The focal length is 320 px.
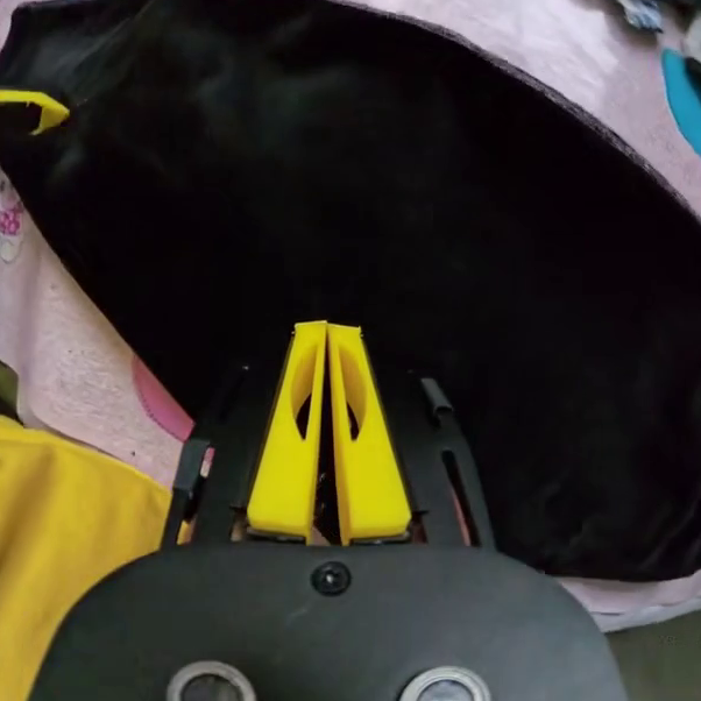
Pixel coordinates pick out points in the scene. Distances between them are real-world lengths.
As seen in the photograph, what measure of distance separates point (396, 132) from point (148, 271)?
18.5cm

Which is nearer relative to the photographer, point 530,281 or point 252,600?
point 252,600

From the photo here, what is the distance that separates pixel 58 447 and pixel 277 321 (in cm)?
25.2

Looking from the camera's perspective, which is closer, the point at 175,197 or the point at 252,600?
the point at 252,600

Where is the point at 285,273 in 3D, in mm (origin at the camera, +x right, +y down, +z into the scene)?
(-38, -46, 187)

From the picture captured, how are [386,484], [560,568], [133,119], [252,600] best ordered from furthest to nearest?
1. [560,568]
2. [133,119]
3. [386,484]
4. [252,600]

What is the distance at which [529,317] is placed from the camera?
0.192m

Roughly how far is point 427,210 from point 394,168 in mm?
33

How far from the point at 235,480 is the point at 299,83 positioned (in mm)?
225

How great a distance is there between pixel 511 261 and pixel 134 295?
0.250m

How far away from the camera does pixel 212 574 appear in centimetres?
4.5

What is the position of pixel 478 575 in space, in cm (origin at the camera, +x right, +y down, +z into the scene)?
(2.3, 3.9, 4.8)

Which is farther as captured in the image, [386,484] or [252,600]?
[386,484]

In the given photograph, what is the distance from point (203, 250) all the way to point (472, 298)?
170 mm

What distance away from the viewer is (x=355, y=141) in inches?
6.83

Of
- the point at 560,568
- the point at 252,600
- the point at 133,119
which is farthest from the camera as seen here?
the point at 560,568

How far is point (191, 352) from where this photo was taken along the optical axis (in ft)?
0.647

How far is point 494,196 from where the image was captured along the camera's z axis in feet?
0.583

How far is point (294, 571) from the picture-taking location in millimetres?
47

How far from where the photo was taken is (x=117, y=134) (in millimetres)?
171

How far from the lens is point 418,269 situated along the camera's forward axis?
0.188m

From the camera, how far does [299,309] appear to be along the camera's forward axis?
19.1cm

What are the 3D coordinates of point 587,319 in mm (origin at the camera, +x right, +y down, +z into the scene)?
(160, -18, 188)
